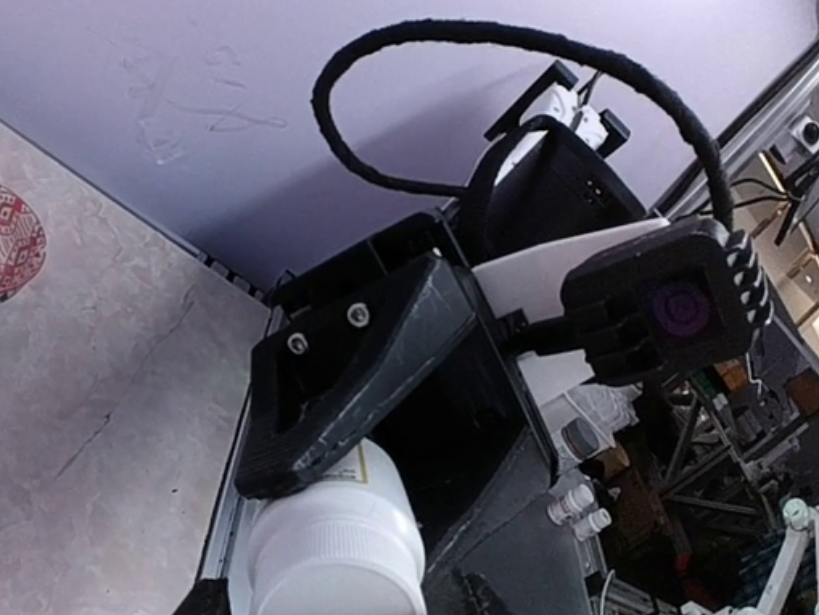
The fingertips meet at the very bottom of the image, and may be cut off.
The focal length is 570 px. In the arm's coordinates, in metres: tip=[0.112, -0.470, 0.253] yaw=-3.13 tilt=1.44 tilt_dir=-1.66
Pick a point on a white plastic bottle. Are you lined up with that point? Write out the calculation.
White plastic bottle: at (337, 551)
Going straight down, the gripper lands at: (340, 600)
Offset right in the picture ≈ -0.014 m
Offset up in the picture ≈ -0.003 m
Picture right, in the arm's axes = (cos(yaw), sin(yaw)) = (cos(-3.13), sin(-3.13)) = (-1.000, -0.012)
Picture up, in the arm's axes = (-sin(yaw), cos(yaw)) = (0.012, -1.000)
Move = offset right × picture right + offset up × picture up = -0.014 × (-1.000, -0.012) + (-0.003) × (0.012, -1.000) = (0.014, 0.003) m
New position = tip + move = (0.112, -0.470) + (0.014, 0.003) = (0.126, -0.467) m
Distance to move = √(0.014² + 0.003²) = 0.014 m
Lined up (within 0.02 m)? 0.014 < 0.02, so yes
